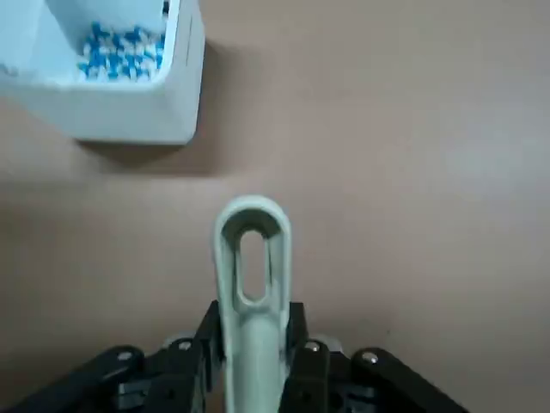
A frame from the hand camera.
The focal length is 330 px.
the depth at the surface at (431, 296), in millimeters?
333 millimeters.
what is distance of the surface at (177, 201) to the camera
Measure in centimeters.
34.3 centimeters.
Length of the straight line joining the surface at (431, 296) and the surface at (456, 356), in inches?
2.4 inches.
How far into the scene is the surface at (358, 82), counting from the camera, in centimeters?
37.7 centimeters.
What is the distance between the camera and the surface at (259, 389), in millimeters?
151 millimeters.
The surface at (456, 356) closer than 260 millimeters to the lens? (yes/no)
No.
